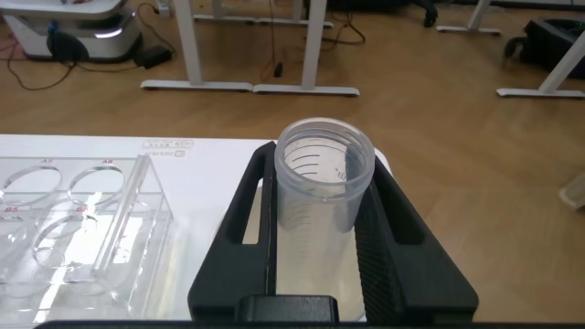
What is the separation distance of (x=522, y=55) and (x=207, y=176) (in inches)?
104.40

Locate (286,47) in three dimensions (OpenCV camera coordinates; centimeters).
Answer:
(-2.3, -82.8, 203.1)

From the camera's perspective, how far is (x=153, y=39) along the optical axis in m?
1.969

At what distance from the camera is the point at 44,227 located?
6.59 inches

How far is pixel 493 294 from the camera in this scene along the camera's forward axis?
0.936m

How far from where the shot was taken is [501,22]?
2.656m

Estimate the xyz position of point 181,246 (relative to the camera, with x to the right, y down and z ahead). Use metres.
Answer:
(-0.083, 0.060, 0.227)

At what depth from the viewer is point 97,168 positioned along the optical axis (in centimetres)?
18.7

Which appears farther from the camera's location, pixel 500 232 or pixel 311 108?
pixel 311 108

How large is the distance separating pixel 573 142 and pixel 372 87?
1.063 m

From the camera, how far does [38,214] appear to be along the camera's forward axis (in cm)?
16.9

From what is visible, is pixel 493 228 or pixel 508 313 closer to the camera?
pixel 508 313

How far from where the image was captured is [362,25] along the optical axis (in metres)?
2.390

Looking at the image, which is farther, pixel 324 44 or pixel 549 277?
pixel 324 44

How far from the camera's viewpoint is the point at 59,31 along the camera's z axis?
62.38 inches

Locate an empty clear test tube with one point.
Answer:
[322, 187]

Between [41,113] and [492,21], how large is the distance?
3434 millimetres

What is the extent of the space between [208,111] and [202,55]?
0.594m
